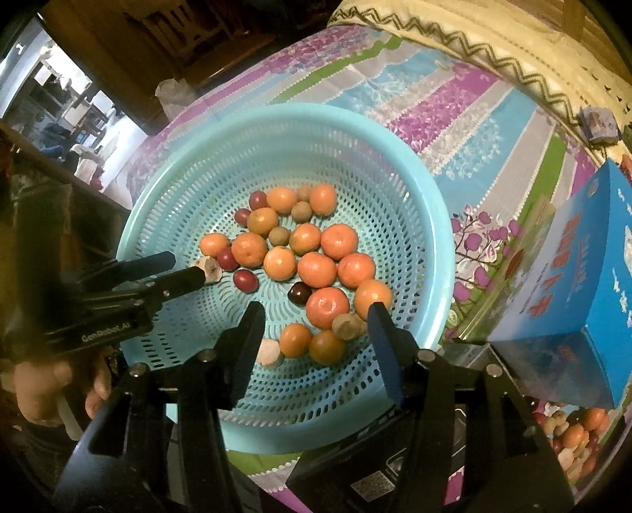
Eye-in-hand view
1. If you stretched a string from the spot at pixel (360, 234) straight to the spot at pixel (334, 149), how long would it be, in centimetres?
10.3 centimetres.
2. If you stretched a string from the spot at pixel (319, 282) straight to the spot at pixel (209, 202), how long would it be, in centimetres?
19.7 centimetres.
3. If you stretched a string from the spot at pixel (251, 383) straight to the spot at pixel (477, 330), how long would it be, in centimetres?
23.5 centimetres.
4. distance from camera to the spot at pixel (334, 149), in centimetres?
25.6 centimetres.
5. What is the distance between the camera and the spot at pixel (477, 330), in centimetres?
16.7 centimetres.
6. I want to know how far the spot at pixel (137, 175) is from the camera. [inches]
17.7 inches.
